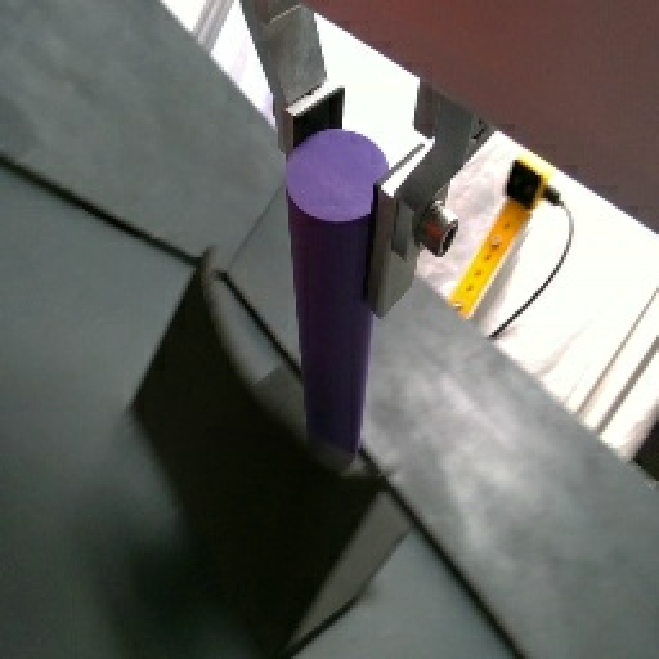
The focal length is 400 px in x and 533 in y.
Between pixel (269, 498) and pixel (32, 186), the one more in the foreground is pixel (269, 498).
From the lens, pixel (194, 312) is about 0.19 m away.
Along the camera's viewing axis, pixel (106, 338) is 0.24 m out.
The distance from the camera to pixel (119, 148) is 0.38 m.
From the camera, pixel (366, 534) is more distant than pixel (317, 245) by 0.11 m.
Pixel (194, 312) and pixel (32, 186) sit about 0.23 m from each other.
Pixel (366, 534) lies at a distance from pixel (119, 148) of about 0.34 m.
